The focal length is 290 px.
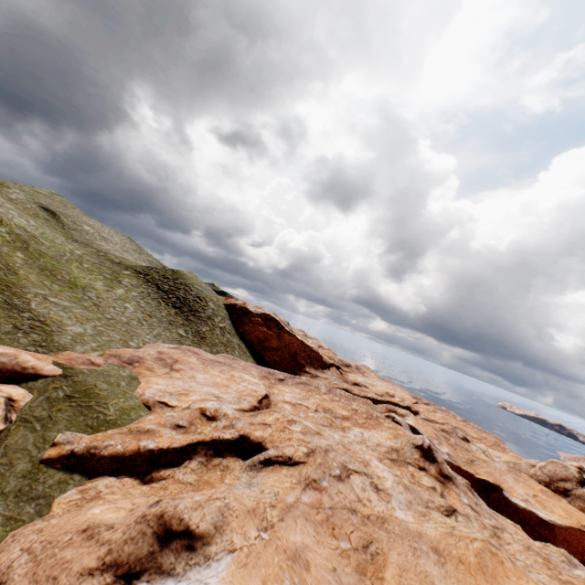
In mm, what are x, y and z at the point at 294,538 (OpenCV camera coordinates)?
(109, 11771, 13977)

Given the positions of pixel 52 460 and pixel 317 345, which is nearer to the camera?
pixel 52 460

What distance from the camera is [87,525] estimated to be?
1266 cm

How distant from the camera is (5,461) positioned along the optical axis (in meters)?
15.3

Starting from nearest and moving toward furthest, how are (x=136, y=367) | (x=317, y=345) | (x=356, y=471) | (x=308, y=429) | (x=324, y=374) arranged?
1. (x=356, y=471)
2. (x=308, y=429)
3. (x=136, y=367)
4. (x=324, y=374)
5. (x=317, y=345)

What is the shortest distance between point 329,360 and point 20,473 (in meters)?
53.1

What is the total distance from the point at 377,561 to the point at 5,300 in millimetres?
33919

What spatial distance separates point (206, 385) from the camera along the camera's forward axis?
2944cm

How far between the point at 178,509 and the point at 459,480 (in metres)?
31.4

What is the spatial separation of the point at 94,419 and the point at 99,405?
1.23 m

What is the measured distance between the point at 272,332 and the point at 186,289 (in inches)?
704

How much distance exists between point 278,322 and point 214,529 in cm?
4508

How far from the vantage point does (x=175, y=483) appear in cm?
1734

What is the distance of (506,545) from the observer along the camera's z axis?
24.1 m

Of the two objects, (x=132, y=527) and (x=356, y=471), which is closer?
(x=132, y=527)

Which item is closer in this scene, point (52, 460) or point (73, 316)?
point (52, 460)

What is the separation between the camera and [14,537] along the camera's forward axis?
1277 cm

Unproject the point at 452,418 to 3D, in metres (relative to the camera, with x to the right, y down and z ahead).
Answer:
(38.56, 30.21, 70.31)

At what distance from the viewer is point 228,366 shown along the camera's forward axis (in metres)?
36.3

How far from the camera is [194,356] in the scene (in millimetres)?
34750

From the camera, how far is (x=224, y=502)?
14117mm

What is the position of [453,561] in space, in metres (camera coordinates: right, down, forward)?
(9.33, 15.57, 16.92)

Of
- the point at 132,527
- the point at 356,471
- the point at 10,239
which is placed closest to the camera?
the point at 132,527
